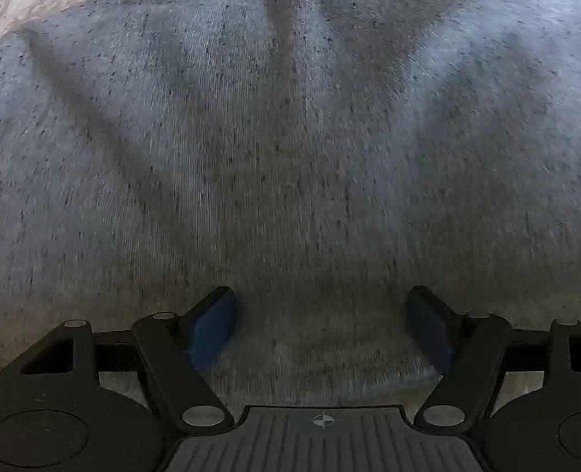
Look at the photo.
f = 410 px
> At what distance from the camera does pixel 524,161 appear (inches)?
5.6 in
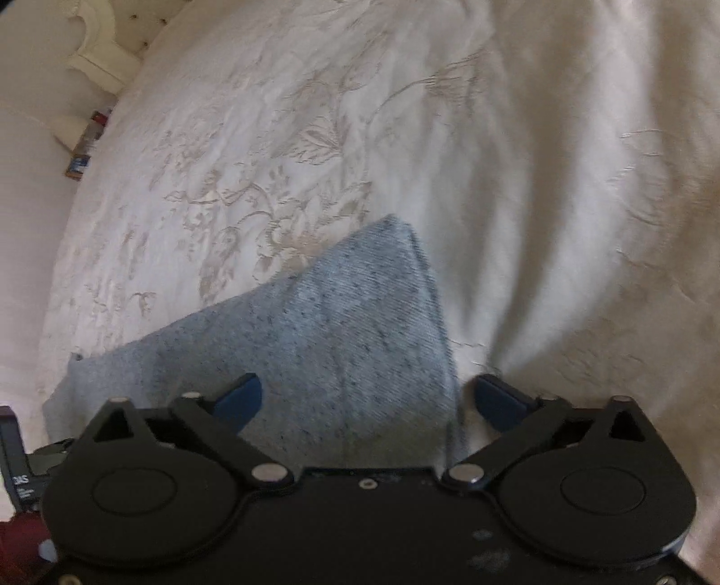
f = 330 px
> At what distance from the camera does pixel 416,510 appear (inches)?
1.9 in
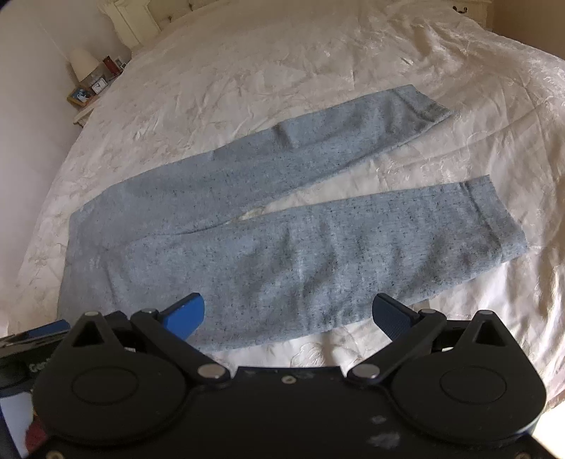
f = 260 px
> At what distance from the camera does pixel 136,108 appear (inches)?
26.9 in
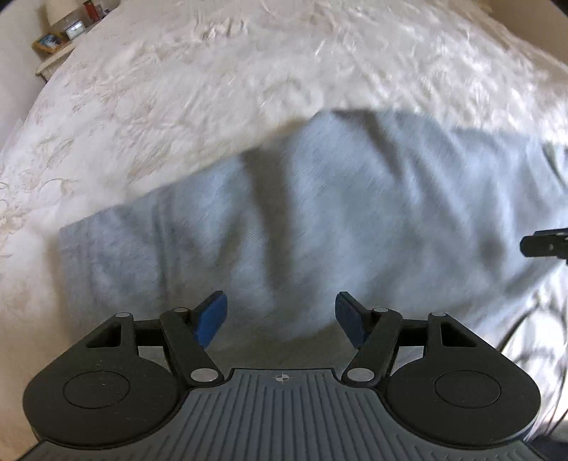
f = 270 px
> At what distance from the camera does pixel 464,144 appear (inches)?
9.2 in
